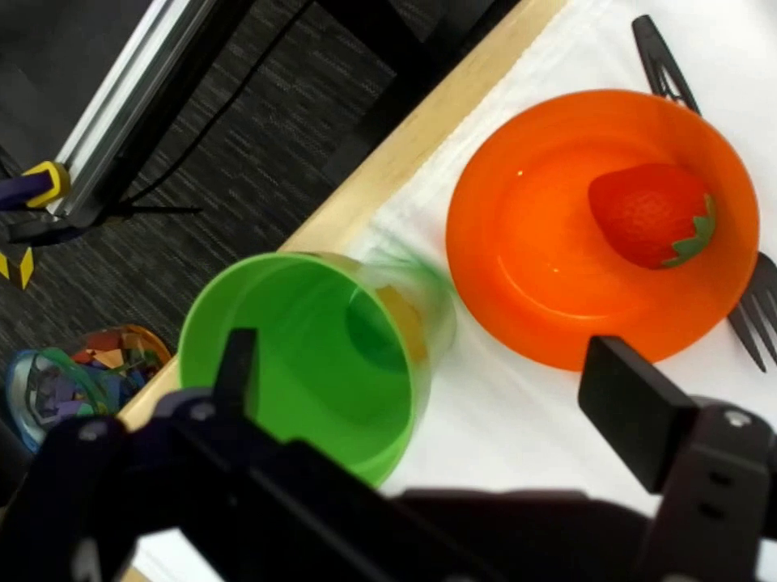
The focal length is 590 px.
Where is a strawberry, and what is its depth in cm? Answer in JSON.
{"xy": [647, 213], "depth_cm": 24.5}
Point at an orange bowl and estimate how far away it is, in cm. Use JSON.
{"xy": [517, 267], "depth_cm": 30.2}
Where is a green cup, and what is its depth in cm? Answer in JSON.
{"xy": [315, 348], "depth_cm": 31.1}
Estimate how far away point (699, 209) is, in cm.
24.0
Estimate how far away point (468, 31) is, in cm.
111.5
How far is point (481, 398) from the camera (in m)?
0.320
